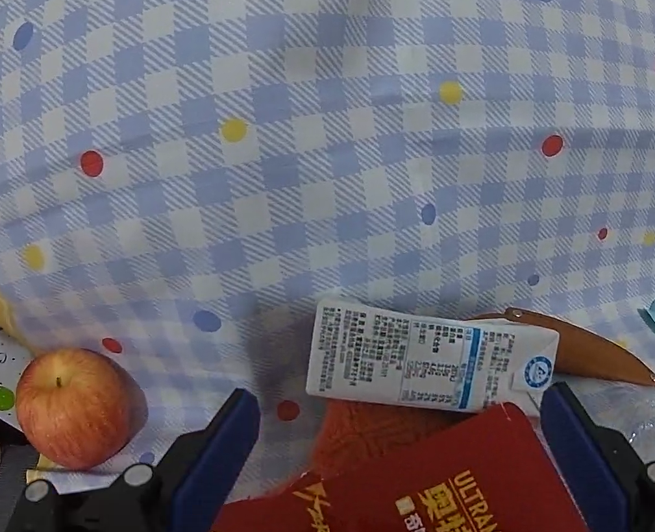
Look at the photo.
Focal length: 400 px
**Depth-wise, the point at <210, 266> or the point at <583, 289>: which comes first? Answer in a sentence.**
Between the point at <583, 289> and the point at <210, 266>, the nearer to the camera turns out to be the point at <210, 266>.

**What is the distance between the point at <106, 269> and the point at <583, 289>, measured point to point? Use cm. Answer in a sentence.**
Measured in 3D, the distance from the point at <106, 269> to the point at <583, 289> is 31.6 cm.

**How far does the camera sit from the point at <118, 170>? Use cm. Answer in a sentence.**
The camera sees the point at <118, 170> at a depth of 16.1 cm.

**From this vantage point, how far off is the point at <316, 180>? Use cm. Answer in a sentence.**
From the viewpoint of this photo, the point at <316, 180> is 17.9 cm away.

